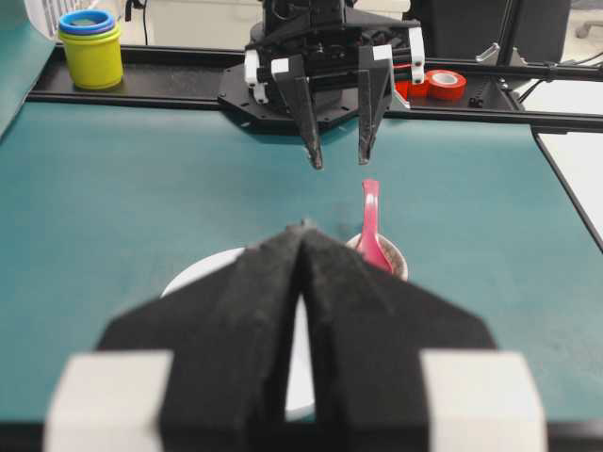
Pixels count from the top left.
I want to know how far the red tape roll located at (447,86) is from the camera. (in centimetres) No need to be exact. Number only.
81
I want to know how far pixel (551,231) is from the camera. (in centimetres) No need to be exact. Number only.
59
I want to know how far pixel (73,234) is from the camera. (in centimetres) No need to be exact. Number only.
55
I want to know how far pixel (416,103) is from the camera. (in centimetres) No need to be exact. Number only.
80
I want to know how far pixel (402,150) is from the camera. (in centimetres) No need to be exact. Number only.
70
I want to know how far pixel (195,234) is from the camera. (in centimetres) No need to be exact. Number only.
56
